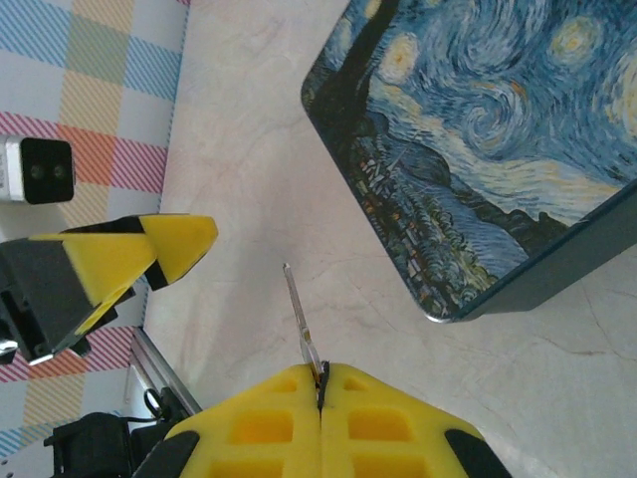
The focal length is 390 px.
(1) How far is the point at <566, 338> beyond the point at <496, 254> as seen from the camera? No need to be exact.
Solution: 4 centimetres
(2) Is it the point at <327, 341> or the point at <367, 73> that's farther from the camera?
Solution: The point at <327, 341>
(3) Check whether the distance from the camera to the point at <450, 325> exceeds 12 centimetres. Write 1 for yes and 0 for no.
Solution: 1
